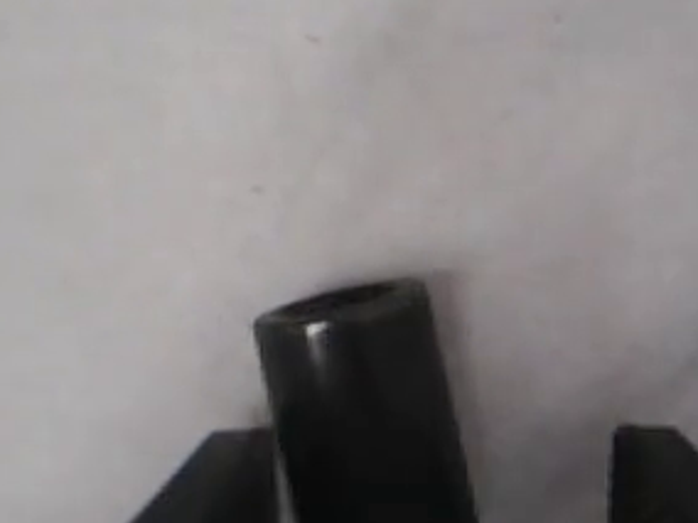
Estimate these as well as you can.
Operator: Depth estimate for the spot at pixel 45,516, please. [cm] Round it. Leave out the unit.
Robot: 14
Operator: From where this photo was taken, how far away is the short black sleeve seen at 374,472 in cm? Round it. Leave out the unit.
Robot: 12
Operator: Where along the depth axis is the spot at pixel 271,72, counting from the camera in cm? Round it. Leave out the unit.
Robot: 13
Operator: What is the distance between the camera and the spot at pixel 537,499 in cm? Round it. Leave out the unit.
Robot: 13
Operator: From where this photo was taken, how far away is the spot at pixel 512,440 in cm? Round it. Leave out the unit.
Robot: 13
